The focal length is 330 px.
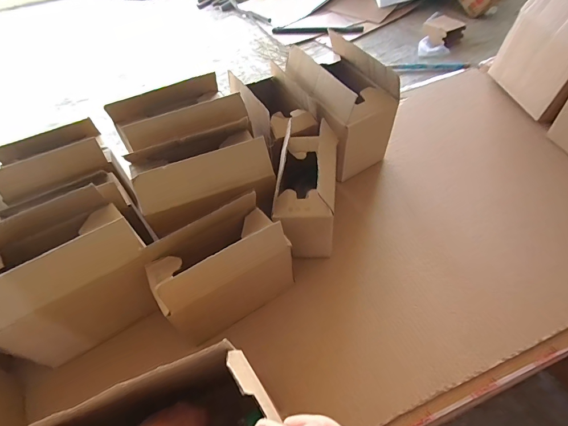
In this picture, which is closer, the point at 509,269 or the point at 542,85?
the point at 509,269

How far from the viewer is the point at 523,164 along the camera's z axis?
83.4 centimetres

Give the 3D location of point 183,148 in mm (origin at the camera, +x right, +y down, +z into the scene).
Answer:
(-188, -121, 614)

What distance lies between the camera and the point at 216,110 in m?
0.602

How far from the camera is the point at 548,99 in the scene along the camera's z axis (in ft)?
2.646

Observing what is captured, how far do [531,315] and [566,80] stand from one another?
1.781 ft

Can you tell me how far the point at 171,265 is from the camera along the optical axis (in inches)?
19.02

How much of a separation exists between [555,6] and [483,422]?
119.7 centimetres

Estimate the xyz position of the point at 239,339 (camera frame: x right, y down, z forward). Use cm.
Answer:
(-8.5, 24.1, 62.6)

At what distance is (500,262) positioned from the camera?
2.123 ft

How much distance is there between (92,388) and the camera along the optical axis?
565mm

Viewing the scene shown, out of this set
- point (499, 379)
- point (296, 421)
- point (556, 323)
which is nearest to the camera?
point (296, 421)

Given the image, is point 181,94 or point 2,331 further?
point 181,94

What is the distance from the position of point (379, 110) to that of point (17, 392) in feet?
2.657

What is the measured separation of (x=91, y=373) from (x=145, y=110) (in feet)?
1.632

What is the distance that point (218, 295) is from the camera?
1.586ft

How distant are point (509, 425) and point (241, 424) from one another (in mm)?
1131

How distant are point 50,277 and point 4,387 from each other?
202mm

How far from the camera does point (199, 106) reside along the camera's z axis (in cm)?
59.4

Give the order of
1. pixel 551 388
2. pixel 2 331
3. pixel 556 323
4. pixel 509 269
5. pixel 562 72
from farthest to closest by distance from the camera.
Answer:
1. pixel 551 388
2. pixel 562 72
3. pixel 509 269
4. pixel 556 323
5. pixel 2 331

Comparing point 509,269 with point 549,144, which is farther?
point 549,144

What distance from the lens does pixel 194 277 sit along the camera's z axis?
0.440 metres

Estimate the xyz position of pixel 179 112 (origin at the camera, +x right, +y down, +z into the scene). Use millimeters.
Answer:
(-187, -180, 588)
